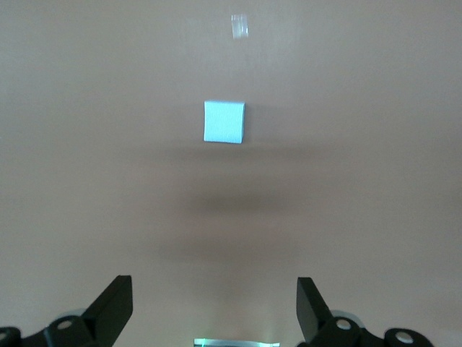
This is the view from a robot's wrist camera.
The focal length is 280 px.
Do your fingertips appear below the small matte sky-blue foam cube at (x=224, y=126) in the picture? Yes.
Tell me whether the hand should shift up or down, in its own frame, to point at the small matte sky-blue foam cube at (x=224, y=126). Up.
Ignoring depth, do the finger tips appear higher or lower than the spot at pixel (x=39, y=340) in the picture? Higher.
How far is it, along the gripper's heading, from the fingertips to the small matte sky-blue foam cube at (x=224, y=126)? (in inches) 11.5 inches.
